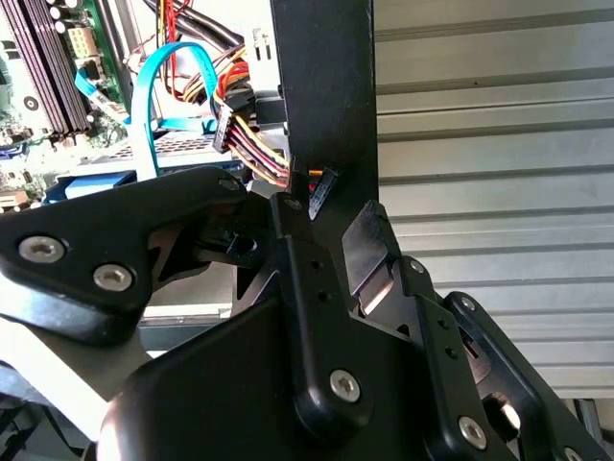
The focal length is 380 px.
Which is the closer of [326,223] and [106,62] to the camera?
[326,223]

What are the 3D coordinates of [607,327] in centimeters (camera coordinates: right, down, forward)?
(33.4, 10.9, 41.5)

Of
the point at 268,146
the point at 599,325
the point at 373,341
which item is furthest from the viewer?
the point at 599,325

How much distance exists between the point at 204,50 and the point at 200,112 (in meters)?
0.130

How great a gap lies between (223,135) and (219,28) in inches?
4.72

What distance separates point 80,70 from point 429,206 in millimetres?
309

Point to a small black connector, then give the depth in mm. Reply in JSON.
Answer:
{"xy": [321, 189], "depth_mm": 151}

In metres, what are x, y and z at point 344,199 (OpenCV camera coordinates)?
(0.017, -0.013, 0.167)

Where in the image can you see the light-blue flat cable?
[145,125]

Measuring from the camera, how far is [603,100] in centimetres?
30.4

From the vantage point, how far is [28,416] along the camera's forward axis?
1744 millimetres

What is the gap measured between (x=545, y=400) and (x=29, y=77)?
39.5 centimetres

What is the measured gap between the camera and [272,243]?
0.104 m

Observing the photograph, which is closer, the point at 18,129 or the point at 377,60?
the point at 377,60

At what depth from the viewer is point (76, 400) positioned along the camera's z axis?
0.200ft

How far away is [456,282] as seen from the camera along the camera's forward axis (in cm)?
39.7

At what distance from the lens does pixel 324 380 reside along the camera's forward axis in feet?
0.209

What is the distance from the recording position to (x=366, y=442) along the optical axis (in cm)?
6.5

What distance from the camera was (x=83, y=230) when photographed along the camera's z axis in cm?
7.3
